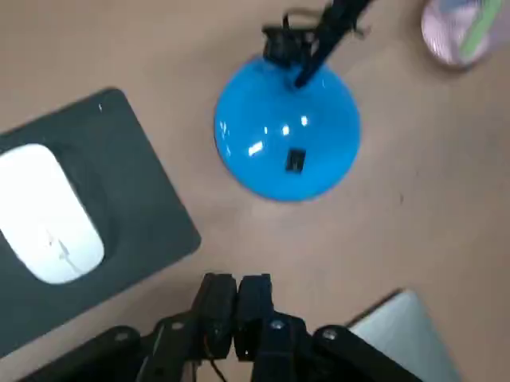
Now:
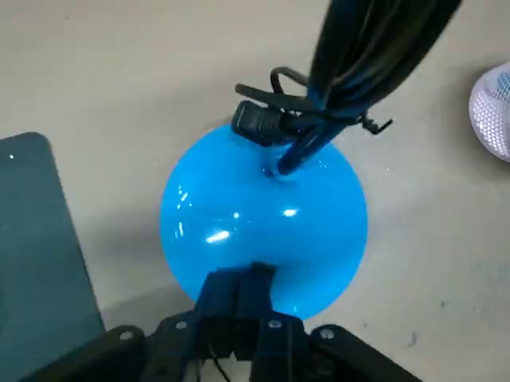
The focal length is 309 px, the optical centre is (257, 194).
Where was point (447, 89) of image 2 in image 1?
[405, 18]
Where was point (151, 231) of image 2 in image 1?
[210, 146]
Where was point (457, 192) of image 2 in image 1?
[419, 93]
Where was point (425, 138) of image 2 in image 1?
[393, 56]
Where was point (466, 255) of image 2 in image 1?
[430, 137]
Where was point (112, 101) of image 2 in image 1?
[164, 55]
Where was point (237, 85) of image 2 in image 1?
[263, 25]
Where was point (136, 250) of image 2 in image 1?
[202, 161]
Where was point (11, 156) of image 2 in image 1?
[100, 105]
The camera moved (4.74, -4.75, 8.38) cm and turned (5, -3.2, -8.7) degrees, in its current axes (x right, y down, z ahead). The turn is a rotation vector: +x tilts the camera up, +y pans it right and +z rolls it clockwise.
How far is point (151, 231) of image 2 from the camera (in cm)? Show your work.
Match in image 1: (210, 146)
Lens distortion: small
Corrected for the turn = (210, 146) rotated by (-5, 3.2, 8.7) degrees = (233, 168)
Disparity in x = 233 - 151 = 82 px
Pixels from centre = 233 - 257 = -24 px
Depth = (focal length × move right - pixels from centre × move ahead) / disparity = (309 × 4.74 - (-24) × 8.38) / 82 = (1464.66 - (-201.12)) / 82 = 1665.78 / 82 = 20.3 cm
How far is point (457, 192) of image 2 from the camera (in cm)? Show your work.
Match in image 1: (419, 93)
Lens distortion: small
Corrected for the turn = (419, 93) rotated by (-5, 3.2, 8.7) degrees = (450, 146)
Disparity in y = 146 - 192 = -46 px
Pixels from centre = 146 - 194 = -48 px
Depth = (focal length × move down - pixels from centre × move ahead) / disparity = (309 × (-4.75) - (-48) × 8.38) / (-46) = (-1467.75 - (-402.24)) / (-46) = -1065.51 / (-46) = 23.2 cm
